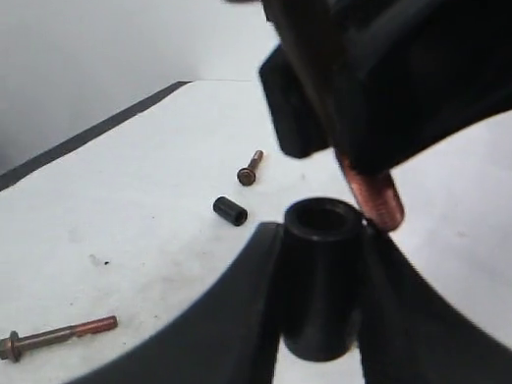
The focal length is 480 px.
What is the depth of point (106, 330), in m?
0.347
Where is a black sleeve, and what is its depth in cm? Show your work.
Pixel: (319, 258)
Endpoints: (311, 361), (325, 197)
Span in the image = √((325 - 311)² + (361 - 197)²) = 165 px
Real span ≈ 3.7 cm
Distance = focal length · real span / span in the image = 480 · 3.7 / 165 = 10.8 cm
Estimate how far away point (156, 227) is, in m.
0.462
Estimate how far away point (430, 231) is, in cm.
41.2
